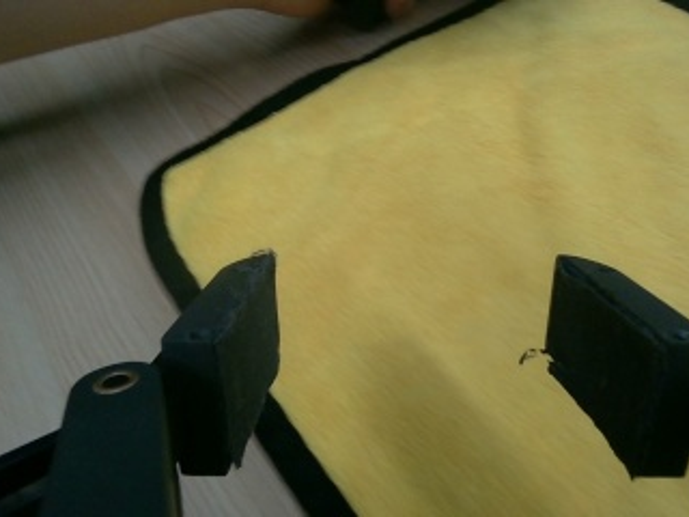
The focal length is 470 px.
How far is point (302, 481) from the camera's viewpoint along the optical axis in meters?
0.135

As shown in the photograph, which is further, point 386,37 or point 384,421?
point 386,37

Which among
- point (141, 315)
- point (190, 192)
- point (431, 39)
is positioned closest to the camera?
point (141, 315)

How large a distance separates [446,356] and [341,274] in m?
0.048

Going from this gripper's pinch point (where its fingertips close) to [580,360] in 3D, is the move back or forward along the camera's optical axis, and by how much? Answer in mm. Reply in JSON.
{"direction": "back", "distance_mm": 28}

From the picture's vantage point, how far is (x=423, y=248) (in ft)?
0.573

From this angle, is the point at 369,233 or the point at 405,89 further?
the point at 405,89

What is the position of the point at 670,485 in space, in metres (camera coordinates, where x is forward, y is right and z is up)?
(0.112, 0.082, -0.057)

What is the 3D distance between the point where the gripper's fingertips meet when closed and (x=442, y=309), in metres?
0.052

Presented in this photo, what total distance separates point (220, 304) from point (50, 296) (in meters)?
0.138

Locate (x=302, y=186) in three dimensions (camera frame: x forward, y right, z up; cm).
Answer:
(19.8, -1.7, 3.0)

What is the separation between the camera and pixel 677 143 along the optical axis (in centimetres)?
19.0

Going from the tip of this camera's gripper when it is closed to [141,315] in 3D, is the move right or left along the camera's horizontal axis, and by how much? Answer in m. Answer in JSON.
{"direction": "left", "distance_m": 0.089}

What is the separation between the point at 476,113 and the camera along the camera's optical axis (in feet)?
0.699

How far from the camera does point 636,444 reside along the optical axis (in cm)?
6.8

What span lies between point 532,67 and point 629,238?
0.108 m

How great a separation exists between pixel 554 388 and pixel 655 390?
81 millimetres

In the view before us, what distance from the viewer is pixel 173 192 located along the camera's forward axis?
8.12 inches

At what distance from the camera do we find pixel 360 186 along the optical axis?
7.67 inches

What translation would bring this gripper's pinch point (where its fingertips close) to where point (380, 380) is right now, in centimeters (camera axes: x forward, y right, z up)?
(3.6, -0.5, -3.2)

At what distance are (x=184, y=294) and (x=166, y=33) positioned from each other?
0.184 meters

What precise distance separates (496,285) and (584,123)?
0.320 ft

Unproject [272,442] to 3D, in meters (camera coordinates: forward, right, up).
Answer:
(0.142, -0.021, -0.055)

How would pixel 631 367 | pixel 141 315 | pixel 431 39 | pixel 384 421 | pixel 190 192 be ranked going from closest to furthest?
pixel 631 367 < pixel 384 421 < pixel 141 315 < pixel 190 192 < pixel 431 39

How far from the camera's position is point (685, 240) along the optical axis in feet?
0.535

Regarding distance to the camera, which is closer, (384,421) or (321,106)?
(384,421)

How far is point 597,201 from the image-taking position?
0.583 feet
